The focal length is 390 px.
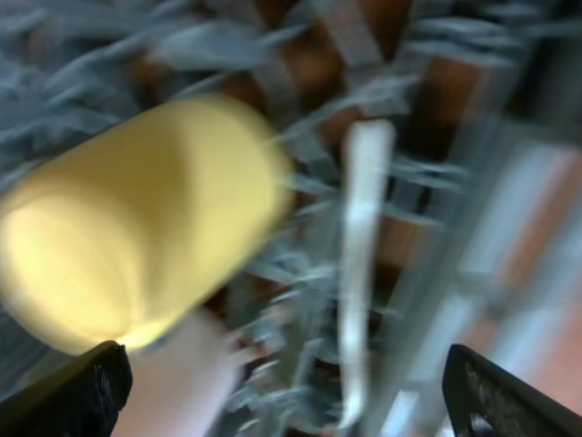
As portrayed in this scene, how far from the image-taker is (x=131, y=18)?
0.180 metres

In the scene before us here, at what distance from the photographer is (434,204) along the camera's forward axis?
0.184m

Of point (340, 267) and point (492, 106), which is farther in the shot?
point (340, 267)

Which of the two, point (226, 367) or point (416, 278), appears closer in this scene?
point (416, 278)

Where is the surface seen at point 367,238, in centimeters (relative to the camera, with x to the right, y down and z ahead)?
(3.8, 1.0, 19.8)

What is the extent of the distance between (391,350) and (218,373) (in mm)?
105

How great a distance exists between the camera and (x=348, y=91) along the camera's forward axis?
179 mm

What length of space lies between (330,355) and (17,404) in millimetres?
185

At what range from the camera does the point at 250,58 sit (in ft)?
0.595

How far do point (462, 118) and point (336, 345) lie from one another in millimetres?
136

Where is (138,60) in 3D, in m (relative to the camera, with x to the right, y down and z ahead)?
(-0.075, -0.078, 0.192)

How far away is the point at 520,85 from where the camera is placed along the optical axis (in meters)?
0.160

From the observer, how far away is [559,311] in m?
0.202

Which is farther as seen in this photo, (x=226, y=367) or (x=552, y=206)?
(x=226, y=367)

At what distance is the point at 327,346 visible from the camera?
0.226 m

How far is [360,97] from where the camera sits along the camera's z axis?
0.586 ft

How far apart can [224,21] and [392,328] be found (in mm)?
177

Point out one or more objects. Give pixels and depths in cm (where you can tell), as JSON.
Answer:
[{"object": "yellow cup", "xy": [129, 219]}, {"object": "spoon", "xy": [365, 243], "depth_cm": 19.9}]
